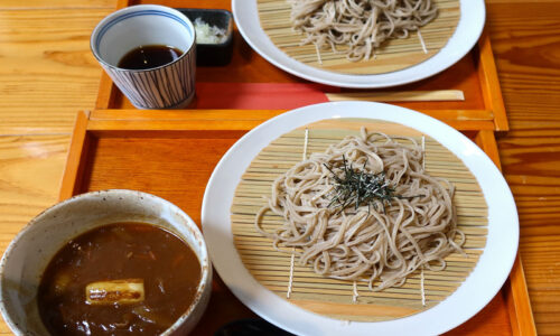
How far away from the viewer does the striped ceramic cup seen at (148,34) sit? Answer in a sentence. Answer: Seen from the camera, the striped ceramic cup seen at (148,34) lies at a depth of 57.6 cm.
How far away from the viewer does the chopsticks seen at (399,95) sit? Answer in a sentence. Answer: Seen from the camera, the chopsticks seen at (399,95) lies at a depth of 58.9 cm.
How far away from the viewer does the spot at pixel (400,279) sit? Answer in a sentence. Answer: Seen from the camera, the spot at pixel (400,279) lies at a depth of 49.0 cm.
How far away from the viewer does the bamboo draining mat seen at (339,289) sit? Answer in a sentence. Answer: Seen from the camera, the bamboo draining mat seen at (339,289) lies at a depth of 48.7 cm.
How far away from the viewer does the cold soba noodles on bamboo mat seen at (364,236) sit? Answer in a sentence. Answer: Seen from the camera, the cold soba noodles on bamboo mat seen at (364,236) lies at a depth of 50.7 cm.
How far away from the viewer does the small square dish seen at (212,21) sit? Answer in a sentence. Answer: Seen from the camera, the small square dish seen at (212,21) lies at a depth of 61.8 cm.
